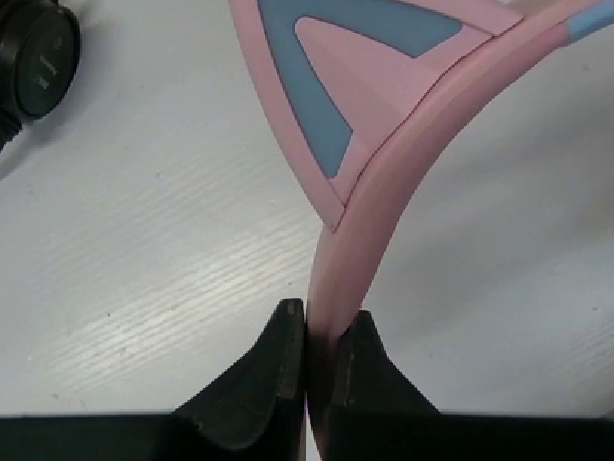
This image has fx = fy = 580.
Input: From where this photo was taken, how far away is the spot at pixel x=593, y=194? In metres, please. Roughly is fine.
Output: Estimated at 0.35 metres.
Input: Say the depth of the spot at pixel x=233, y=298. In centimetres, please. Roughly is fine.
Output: I'd say 36 centimetres.
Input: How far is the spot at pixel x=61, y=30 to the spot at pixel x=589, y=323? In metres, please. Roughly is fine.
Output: Around 0.36 metres, point to point.
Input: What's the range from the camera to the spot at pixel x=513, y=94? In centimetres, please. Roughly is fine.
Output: It's roughly 36 centimetres from the lens.
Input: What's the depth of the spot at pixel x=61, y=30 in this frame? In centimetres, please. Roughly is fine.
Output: Roughly 34 centimetres from the viewpoint.
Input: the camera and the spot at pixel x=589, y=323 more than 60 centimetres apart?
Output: no
